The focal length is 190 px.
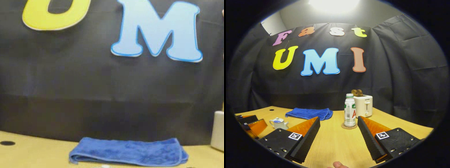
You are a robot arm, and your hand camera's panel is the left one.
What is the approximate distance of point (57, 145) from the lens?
62.8cm

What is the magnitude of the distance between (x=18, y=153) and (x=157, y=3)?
86.1 cm

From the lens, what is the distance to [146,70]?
700 millimetres

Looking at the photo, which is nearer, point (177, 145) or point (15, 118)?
point (177, 145)

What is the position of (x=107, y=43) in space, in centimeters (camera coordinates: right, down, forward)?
(-2.0, -18.2, 71.7)

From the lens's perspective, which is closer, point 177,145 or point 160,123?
point 177,145

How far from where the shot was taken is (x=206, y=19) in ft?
2.44

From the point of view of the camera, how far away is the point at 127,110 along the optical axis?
0.68 metres

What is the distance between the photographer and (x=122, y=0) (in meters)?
0.75

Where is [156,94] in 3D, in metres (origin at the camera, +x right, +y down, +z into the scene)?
(0.168, 0.045, 0.689)

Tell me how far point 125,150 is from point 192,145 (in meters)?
0.34

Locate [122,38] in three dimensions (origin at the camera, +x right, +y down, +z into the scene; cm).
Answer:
(3.9, -20.7, 71.6)

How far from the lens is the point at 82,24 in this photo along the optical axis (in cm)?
72.9

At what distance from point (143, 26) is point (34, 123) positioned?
636 millimetres

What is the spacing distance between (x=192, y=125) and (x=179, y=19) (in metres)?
0.52

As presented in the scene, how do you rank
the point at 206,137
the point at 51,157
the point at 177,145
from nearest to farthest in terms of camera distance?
1. the point at 51,157
2. the point at 177,145
3. the point at 206,137

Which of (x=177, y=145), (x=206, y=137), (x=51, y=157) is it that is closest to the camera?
(x=51, y=157)

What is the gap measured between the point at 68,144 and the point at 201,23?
82.1 centimetres

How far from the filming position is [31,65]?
0.70 meters

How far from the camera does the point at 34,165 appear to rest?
0.42m

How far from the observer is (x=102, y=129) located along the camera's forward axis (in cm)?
68.0

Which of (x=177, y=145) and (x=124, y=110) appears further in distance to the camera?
(x=124, y=110)

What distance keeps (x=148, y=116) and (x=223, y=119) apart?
0.29 m
